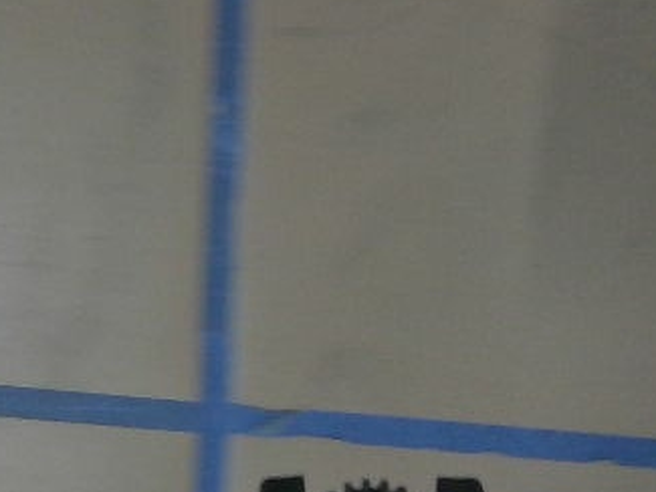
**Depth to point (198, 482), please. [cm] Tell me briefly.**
29.2 cm from the camera.

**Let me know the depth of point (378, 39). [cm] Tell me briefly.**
26.7 cm or so.

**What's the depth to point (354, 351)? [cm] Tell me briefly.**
28.6 cm.

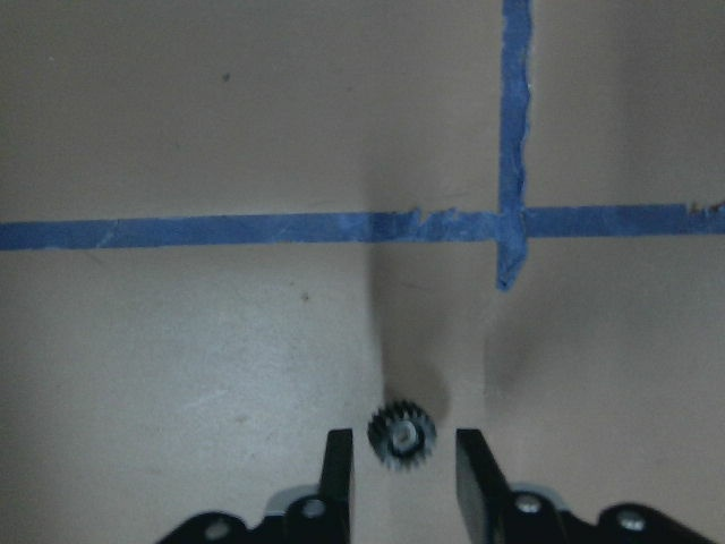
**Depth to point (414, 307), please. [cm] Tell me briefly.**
18.0 cm from the camera.

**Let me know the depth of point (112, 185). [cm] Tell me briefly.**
17.9 cm or so.

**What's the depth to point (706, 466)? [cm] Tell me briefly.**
18.3 cm.

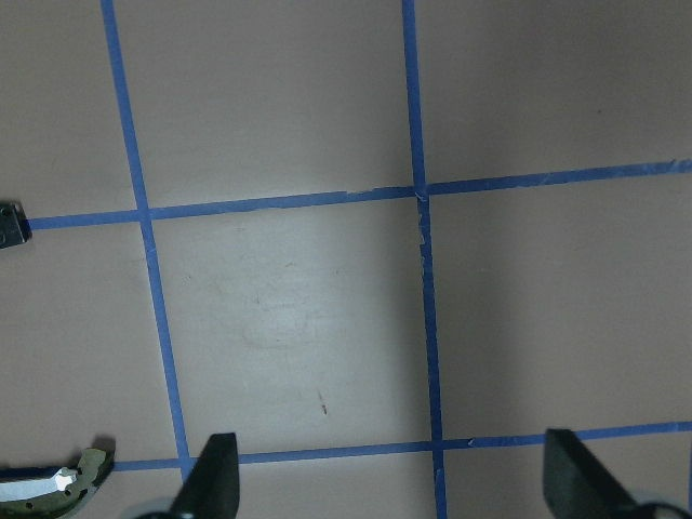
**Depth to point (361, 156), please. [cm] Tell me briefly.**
41.9 cm from the camera.

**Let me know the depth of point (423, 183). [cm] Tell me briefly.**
42.2 cm or so.

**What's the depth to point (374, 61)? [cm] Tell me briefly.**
40.4 cm.

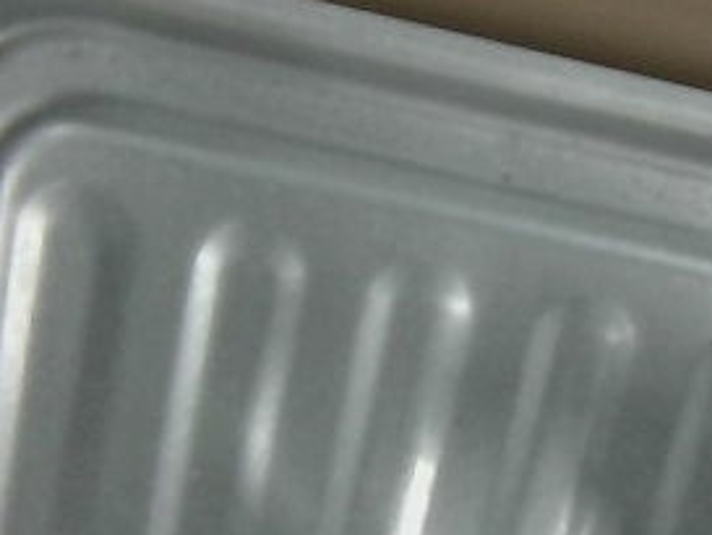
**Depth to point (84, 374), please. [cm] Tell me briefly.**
14.5 cm from the camera.

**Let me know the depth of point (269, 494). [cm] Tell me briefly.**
14.6 cm or so.

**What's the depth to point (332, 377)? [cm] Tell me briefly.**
14.3 cm.

